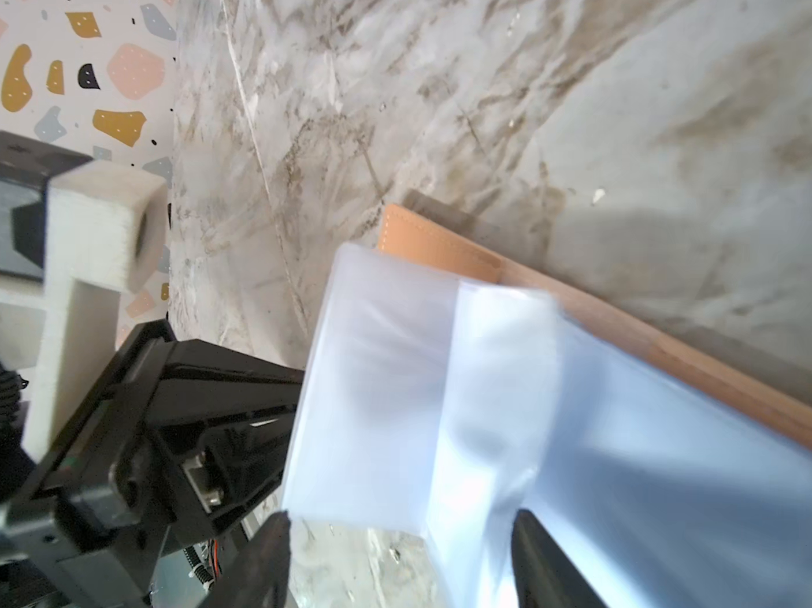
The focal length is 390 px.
[request] How far should the end effector advance along its axis to be level with the sleeves near (454, 398)?
[reply] 19 millimetres
[request] Before grasping the sleeves near (454, 398), what lateral and vertical alignment move is needed?
[reply] 13 millimetres to the right and 24 millimetres up
